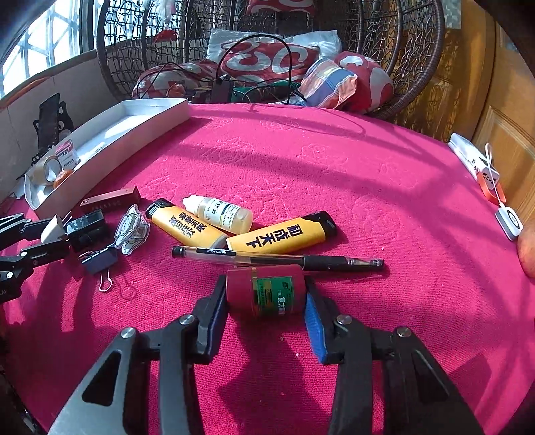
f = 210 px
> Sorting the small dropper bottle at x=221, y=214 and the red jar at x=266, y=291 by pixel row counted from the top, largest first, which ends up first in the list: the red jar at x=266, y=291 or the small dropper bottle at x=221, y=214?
the red jar
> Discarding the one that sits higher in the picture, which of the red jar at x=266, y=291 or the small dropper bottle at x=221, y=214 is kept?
the red jar
